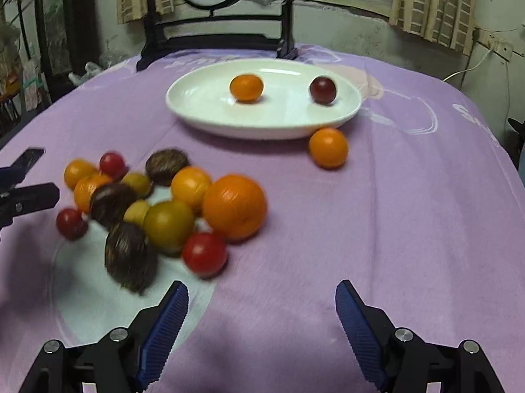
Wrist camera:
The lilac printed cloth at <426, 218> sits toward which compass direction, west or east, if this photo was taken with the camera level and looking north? east
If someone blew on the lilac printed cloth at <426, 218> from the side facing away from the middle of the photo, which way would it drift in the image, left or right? left
